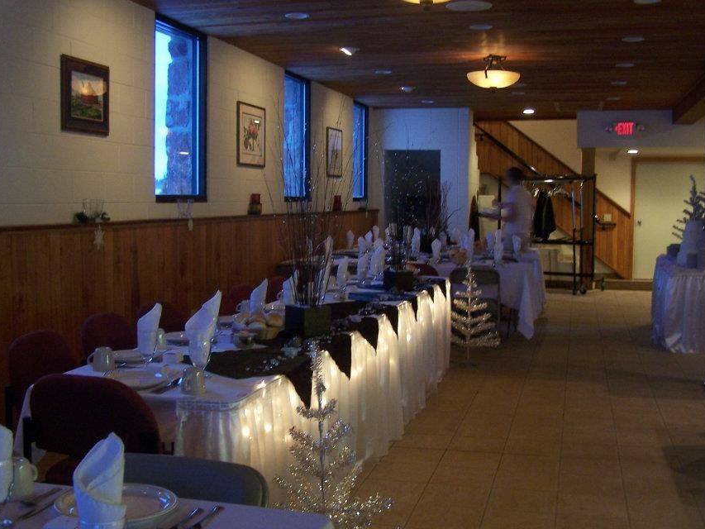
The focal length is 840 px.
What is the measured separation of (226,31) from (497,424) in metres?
4.15

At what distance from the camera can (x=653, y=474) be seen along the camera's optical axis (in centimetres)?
447

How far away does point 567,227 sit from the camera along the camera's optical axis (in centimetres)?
1507

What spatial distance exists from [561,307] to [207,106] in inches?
226

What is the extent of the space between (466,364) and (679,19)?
10.7ft

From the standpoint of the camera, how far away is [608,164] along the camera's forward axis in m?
16.0

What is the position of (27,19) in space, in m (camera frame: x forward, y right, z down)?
(5.08, -1.96, -1.48)

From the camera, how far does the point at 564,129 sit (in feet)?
54.7

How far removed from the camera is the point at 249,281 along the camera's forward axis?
8.20 meters

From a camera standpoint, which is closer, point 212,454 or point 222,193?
point 212,454

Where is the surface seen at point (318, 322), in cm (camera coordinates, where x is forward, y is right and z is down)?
(415, -17, 29)

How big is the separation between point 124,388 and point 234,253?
5.03 m

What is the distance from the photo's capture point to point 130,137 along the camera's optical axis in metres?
6.33

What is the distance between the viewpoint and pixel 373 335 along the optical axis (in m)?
4.50

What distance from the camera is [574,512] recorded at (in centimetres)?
392

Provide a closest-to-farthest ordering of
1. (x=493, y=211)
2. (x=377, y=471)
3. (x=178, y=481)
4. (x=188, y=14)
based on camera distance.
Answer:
(x=178, y=481)
(x=377, y=471)
(x=188, y=14)
(x=493, y=211)

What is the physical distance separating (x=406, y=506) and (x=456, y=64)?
5979 millimetres

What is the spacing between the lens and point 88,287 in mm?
5476

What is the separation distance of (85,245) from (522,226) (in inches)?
224

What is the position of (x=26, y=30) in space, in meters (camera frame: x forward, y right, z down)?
(5.08, -1.96, -1.41)

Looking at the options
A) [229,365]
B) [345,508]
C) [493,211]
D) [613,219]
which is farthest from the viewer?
[613,219]

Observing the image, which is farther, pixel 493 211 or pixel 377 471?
pixel 493 211
